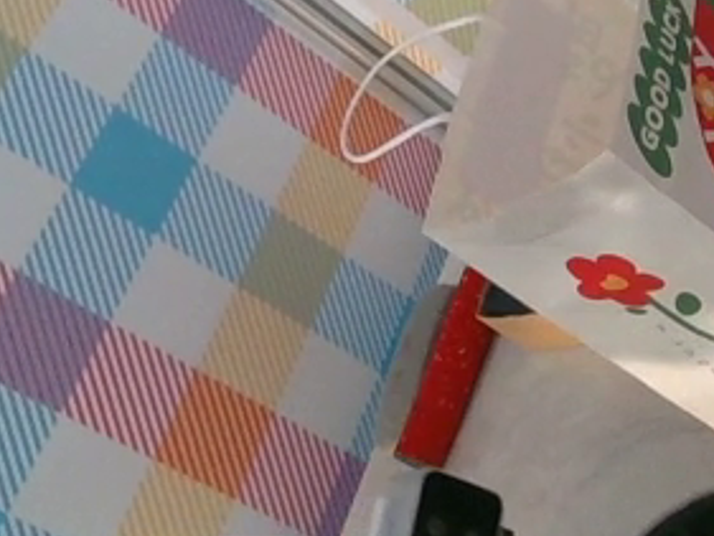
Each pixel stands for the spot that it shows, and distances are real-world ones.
Say how far the spot at (x=212, y=3) is from the spot at (x=359, y=19).
150 millimetres.
Give the 3D distance separating the spot at (x=390, y=16) and the spot at (x=392, y=491).
705 millimetres.
I want to know how far the spot at (x=463, y=435) is from the camera.
807 millimetres.
Find the distance between the spot at (x=392, y=491) and the camera.
385 millimetres.
For the spot at (x=593, y=382) and the spot at (x=359, y=19), whose distance to the camera is larger?
The spot at (x=359, y=19).
Looking at this photo, what's the depth of the spot at (x=90, y=450)?
850 millimetres.
what is distance of the spot at (x=212, y=3) to the camera
983 millimetres.
Tell me how far it is between the spot at (x=463, y=435) and the spot at (x=90, y=450).
310 millimetres.
